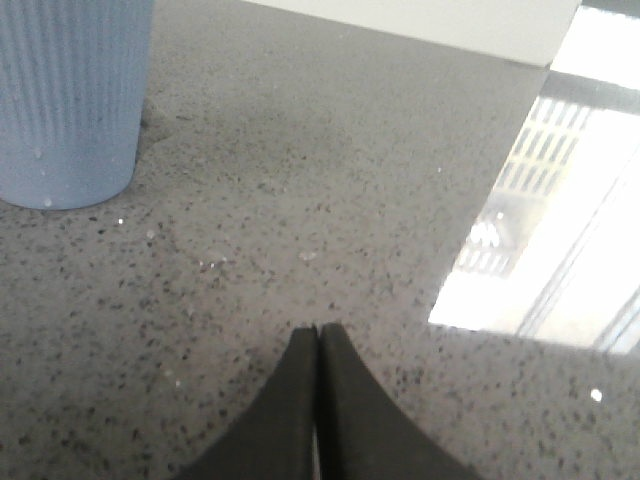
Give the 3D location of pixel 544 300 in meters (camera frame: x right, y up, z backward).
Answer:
(0.094, -0.030, -0.210)

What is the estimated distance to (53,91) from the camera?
15.7 centimetres

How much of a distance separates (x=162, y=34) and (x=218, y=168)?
19.6 centimetres

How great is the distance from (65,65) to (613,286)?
0.240 metres

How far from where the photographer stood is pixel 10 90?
0.496ft

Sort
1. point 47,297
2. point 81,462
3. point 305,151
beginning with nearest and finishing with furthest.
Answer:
point 81,462 < point 47,297 < point 305,151

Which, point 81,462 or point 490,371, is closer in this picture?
point 81,462

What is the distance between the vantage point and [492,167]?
30.8cm

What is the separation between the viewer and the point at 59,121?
0.165 m

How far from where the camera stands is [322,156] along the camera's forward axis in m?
0.273

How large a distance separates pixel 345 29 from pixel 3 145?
38.4 cm

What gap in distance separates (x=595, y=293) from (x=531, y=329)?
0.165ft

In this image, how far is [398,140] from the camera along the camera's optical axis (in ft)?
1.018

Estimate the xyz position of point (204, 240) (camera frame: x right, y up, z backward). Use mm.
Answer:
(-47, -4, -195)

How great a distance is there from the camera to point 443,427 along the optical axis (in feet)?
0.491

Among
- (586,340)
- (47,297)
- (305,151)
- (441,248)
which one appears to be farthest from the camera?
(305,151)

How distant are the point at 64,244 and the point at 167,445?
8.8cm

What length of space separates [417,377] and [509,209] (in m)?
0.140

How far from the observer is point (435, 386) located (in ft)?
0.529

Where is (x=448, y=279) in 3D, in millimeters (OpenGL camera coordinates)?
(53, -21, -208)

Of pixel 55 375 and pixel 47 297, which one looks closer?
pixel 55 375

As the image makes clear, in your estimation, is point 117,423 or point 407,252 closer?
point 117,423

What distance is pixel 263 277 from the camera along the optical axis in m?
0.185
